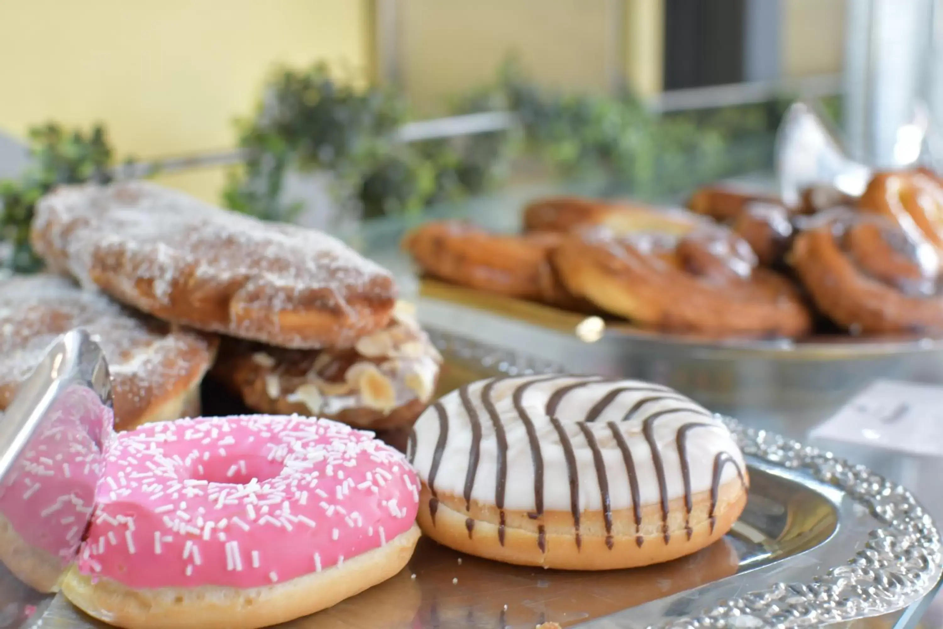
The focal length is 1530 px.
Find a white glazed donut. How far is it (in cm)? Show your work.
Location: (575, 471)
Endpoints: (411, 460), (748, 480)
Span in the image = sqrt((748 - 411)^2 + (480 - 460)^2) = 338 px
True span: about 9.3 cm
Depth = focal length * true span / span in the image = 1530 * 9.3 / 338 = 42.1 cm
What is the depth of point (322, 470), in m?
0.406
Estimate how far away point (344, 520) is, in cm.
39.5
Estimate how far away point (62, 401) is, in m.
0.367
